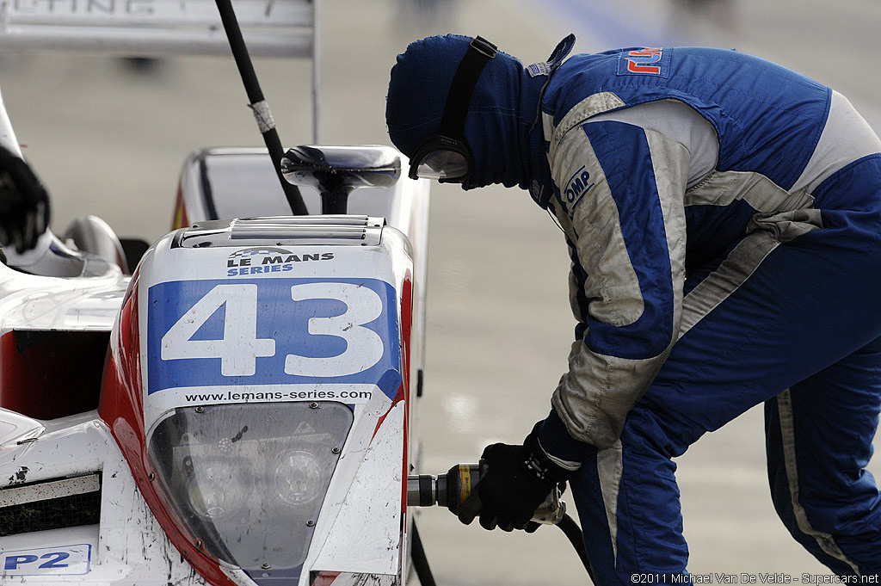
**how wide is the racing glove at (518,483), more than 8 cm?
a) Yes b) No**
a)

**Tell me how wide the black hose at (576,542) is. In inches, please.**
0.9 in

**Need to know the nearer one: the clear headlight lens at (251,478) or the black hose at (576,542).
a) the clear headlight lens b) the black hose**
a)

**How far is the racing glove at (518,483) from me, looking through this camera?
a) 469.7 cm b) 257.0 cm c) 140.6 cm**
b)

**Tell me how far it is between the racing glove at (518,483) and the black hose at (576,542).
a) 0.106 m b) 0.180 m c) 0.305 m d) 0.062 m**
c)

